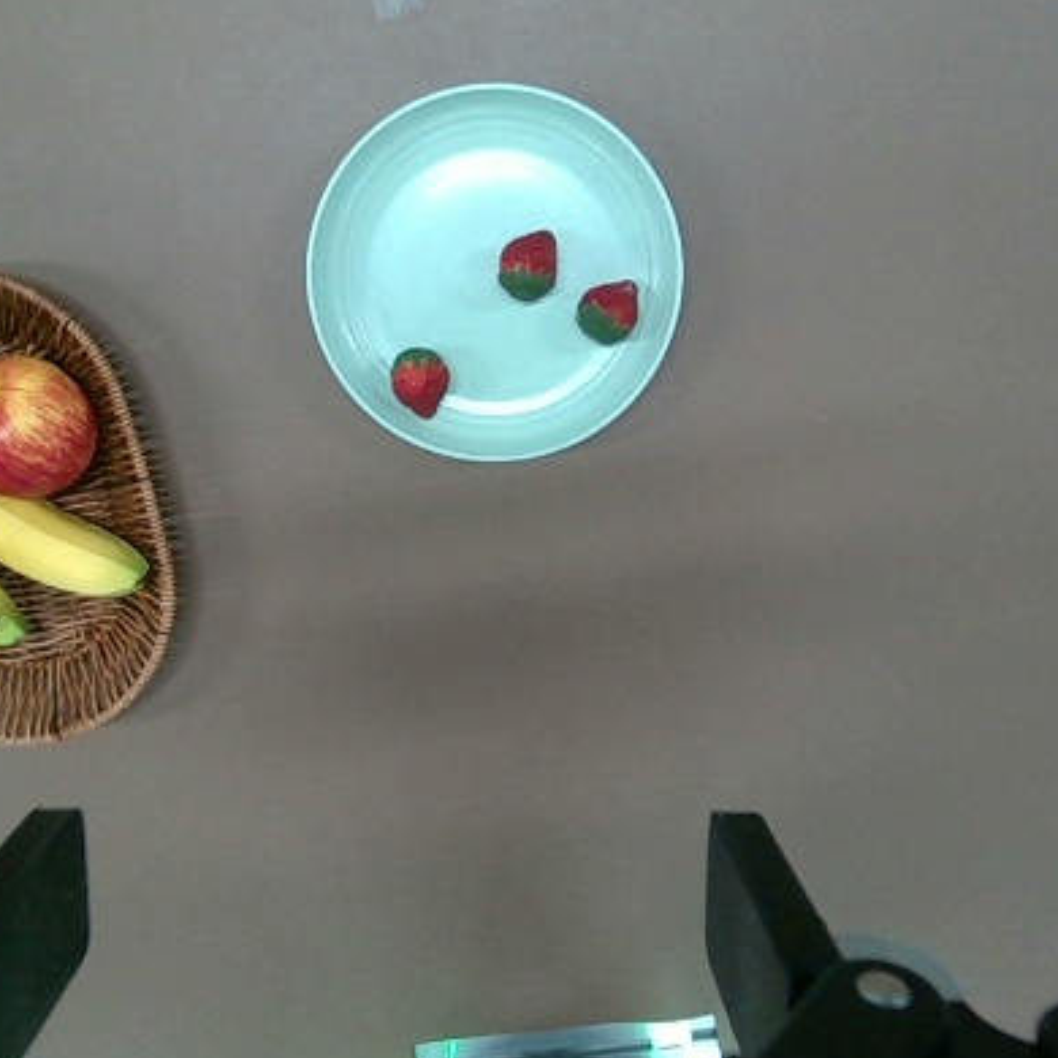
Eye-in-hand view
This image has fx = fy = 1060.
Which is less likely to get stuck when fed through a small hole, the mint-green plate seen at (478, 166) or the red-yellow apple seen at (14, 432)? the red-yellow apple
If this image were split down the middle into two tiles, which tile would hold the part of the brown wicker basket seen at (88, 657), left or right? left
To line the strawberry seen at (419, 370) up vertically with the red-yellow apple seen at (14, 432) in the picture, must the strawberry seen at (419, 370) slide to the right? no
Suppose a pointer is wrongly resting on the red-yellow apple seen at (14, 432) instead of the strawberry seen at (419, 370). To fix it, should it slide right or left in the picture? right
